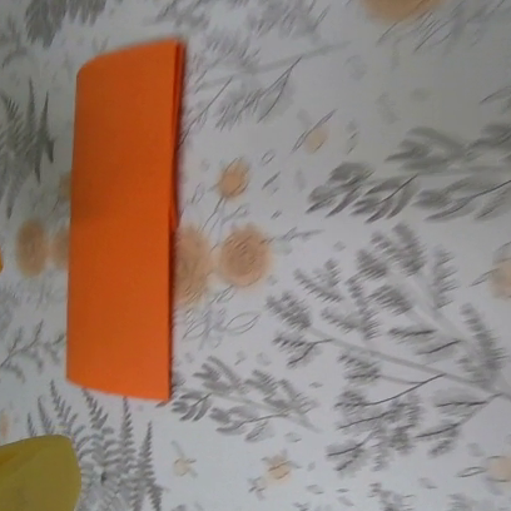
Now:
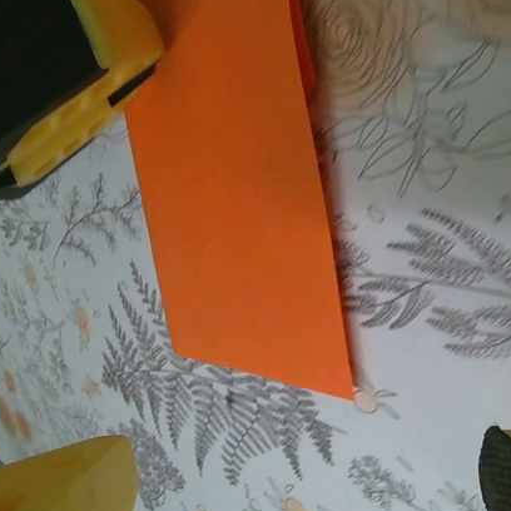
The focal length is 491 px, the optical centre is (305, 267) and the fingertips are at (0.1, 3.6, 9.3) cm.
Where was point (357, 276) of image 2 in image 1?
[179, 391]
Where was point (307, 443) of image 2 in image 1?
[147, 502]
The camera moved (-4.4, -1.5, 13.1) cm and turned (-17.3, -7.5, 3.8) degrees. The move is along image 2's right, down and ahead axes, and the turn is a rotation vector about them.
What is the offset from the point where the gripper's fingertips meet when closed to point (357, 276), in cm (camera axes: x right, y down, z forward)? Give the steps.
Match in image 1: (179, 391)
Lens distortion: small
Corrected for the turn = (179, 391) rotated by (17.3, 7.5, -3.8) degrees = (252, 245)
Disparity in x = 252 - 357 = -105 px
Pixels from centre = 252 - 305 = -53 px
Depth = (focal length * move right - pixels from centre * move ahead) / disparity = (491 * (-4.4) - (-53) * 13.1) / (-105) = (-2160.4 - (-694.3)) / (-105) = -1466.1 / (-105) = 14.0 cm
Right of the camera = (x - centre x) * depth / focal length = (357 - 305) * 14.0 / 491 = 1.5 cm
Down from the camera = (y - centre y) * depth / focal length = (276 - 267) * 14.0 / 491 = 0.3 cm
Offset = (right, down, depth) - fingertips = (1.5, 0.3, 14.0) - (0.1, 3.6, 9.3) = (1.4, -3.3, 4.7) cm
Between the fingers? no
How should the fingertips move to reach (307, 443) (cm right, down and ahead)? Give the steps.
Match in image 1: (147, 502)
Lens distortion: small
Corrected for the turn = (147, 502) rotated by (17.3, 7.5, -3.8) degrees = (236, 341)
Disparity in y = 341 - 443 = -102 px
Pixels from centre = 341 - 267 = 74 px
Depth = (focal length * move down - pixels from centre * move ahead) / disparity = (491 * (-1.5) - 74 * 13.1) / (-102) = (-736.5 - 969.4) / (-102) = -1705.9 / (-102) = 16.7 cm
Right of the camera = (x - centre x) * depth / focal length = (307 - 305) * 16.7 / 491 = 0.1 cm
Down from the camera = (y - centre y) * depth / focal length = (443 - 267) * 16.7 / 491 = 6.0 cm
Offset = (right, down, depth) - fingertips = (0.1, 6.0, 16.7) - (0.1, 3.6, 9.3) = (0.0, 2.4, 7.4) cm
Between the fingers? no
